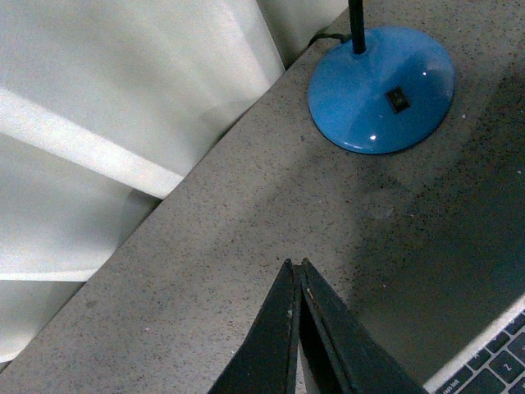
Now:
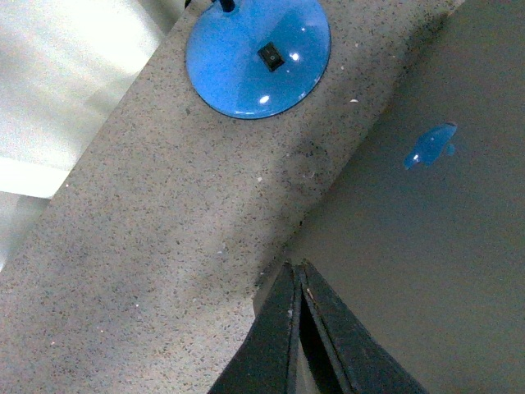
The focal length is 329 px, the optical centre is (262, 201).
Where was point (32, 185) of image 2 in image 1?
[155, 184]
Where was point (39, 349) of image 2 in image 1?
[135, 332]
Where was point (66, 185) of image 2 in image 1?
[179, 188]
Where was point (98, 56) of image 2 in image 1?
[231, 80]
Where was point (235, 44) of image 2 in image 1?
[360, 83]
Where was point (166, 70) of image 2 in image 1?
[285, 98]
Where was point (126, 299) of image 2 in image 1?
[221, 302]
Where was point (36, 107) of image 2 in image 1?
[174, 118]
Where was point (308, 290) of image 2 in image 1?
on the gripper
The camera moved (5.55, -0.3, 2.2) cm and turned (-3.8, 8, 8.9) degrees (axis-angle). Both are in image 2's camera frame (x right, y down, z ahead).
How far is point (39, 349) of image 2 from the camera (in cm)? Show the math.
In image 1: (135, 332)
Lens distortion: small
Corrected for the turn = (135, 332) rotated by (3.8, -8, -8.9) degrees = (105, 337)
Shift in x = 105 - 39 = 66 px
Pixels from centre = 105 - 262 = -157 px
Depth = (focal length * move right - pixels from centre * move ahead) / shift = (329 * 5.55 - (-157) * 2.2) / 66 = (1825.95 - (-345.4)) / 66 = 2171.35 / 66 = 32.9 cm
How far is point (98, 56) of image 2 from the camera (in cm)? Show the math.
In image 1: (231, 80)
Lens distortion: small
Corrected for the turn = (231, 80) rotated by (3.8, -8, -8.9) degrees = (161, 61)
Shift in x = 161 - 98 = 63 px
Pixels from centre = 161 - 262 = -101 px
Depth = (focal length * move right - pixels from centre * move ahead) / shift = (329 * 5.55 - (-101) * 2.2) / 63 = (1825.95 - (-222.2)) / 63 = 2048.15 / 63 = 32.5 cm
